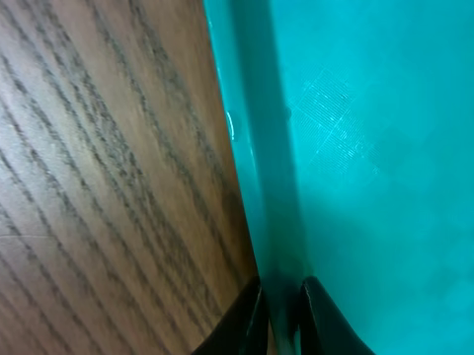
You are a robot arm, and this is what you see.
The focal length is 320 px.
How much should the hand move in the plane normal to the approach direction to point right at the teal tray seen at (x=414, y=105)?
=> 0.037 meters right, 0.052 meters up
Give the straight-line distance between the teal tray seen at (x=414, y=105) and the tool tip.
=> 0.067 meters
